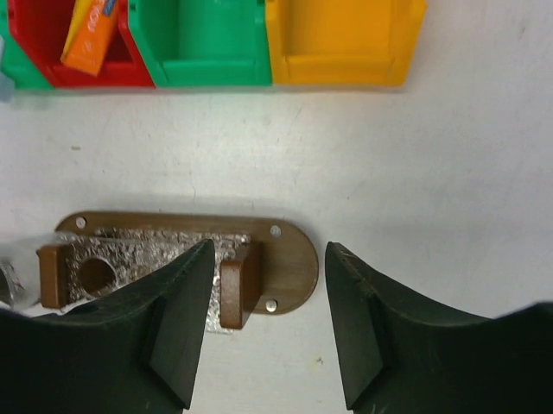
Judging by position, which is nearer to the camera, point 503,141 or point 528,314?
point 528,314

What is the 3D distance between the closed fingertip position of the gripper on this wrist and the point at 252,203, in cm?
22.5

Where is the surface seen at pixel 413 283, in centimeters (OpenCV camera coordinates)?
(14.5, 8.1, 35.3)

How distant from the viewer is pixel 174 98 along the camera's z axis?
0.375 meters

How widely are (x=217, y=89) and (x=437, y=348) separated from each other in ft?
1.180

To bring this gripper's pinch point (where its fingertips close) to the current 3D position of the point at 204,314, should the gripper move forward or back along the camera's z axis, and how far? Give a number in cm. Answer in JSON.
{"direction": "back", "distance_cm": 1.8}

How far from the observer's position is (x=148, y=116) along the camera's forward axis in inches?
15.04

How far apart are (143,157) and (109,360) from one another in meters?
0.363

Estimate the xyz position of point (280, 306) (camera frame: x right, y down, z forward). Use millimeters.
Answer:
(6, 105, 353)

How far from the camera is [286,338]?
383 millimetres

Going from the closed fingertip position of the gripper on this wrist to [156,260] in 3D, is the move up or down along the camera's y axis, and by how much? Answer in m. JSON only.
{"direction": "down", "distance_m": 0.029}

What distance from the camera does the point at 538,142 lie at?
0.320m

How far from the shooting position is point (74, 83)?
1.163ft

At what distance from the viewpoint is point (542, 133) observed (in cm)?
31.9

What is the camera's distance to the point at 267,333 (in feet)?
1.267

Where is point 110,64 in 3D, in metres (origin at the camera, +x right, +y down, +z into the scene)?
(-0.164, -0.141, 0.336)

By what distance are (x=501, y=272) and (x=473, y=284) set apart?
0.029 m

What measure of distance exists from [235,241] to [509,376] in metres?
0.306

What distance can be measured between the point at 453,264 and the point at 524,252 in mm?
67

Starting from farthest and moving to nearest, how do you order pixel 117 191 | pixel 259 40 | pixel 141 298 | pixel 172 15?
pixel 117 191
pixel 172 15
pixel 259 40
pixel 141 298

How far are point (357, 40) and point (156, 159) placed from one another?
248mm

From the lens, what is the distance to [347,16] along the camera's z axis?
33.4 cm

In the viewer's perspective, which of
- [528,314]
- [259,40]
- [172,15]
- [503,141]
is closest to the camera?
[528,314]

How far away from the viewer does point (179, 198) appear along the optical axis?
38.6 centimetres

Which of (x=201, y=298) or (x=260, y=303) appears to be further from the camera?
(x=260, y=303)

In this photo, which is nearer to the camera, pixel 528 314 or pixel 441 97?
pixel 528 314

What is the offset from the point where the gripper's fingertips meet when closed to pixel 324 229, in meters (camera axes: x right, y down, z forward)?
(0.056, 0.007, 0.213)
